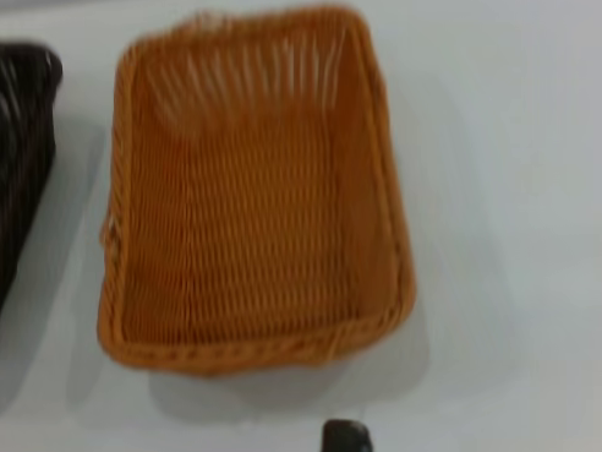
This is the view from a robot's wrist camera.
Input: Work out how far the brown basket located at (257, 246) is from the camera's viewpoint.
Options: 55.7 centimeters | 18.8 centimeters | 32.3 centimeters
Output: 55.7 centimeters
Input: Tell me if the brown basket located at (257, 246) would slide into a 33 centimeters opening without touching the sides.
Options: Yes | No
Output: Yes
